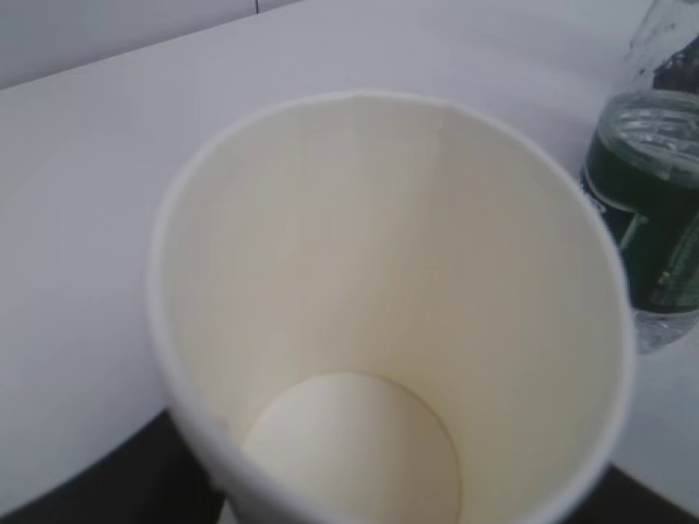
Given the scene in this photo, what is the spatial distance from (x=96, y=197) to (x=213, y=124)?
92mm

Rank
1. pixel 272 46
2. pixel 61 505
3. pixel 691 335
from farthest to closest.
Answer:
pixel 272 46
pixel 691 335
pixel 61 505

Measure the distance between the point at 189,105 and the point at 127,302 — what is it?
7.04 inches

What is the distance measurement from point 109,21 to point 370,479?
0.374 metres

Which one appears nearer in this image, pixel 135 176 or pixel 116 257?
pixel 116 257

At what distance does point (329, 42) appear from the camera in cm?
45.2

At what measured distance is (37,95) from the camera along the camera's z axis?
1.160ft

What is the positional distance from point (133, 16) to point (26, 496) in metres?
0.349

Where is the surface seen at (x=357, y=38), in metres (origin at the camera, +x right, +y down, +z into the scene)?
(0.007, -0.175, 0.459)

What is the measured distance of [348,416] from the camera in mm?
159

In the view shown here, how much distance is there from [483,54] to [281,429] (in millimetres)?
384

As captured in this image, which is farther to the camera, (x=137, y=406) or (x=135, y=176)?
(x=135, y=176)

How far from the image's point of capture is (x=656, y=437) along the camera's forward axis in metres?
0.183

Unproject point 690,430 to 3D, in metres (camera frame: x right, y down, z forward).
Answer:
(0.117, 0.064, 0.186)

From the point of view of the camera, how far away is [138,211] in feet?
0.873

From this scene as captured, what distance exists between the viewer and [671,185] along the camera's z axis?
0.163 meters

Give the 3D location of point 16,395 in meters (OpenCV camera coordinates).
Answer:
(-0.113, 0.052, 0.185)

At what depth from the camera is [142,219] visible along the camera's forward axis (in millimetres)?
261

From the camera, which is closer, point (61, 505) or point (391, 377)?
point (61, 505)

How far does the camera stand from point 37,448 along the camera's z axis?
0.560 feet

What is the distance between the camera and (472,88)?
15.64 inches

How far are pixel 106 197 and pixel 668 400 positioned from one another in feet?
0.862

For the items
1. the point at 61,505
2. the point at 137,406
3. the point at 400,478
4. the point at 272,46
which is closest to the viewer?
the point at 61,505
